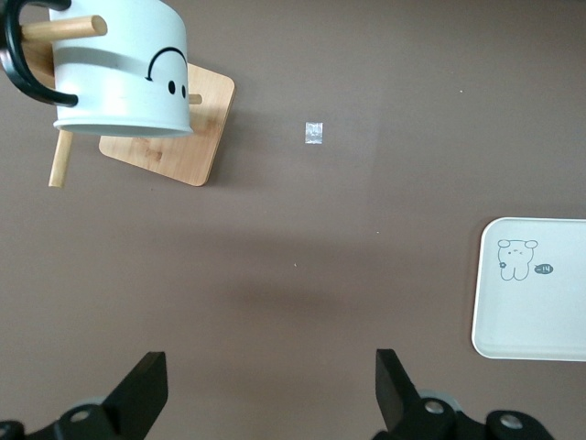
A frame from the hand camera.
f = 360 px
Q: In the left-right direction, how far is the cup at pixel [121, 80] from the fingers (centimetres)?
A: left 10
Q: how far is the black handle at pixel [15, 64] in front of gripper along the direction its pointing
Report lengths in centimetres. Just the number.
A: 4
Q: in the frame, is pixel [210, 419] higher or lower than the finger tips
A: lower
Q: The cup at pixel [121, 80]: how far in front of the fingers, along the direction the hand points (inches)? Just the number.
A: 3
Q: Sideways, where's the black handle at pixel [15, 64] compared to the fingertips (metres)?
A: left 0.14
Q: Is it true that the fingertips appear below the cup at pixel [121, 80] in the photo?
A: yes
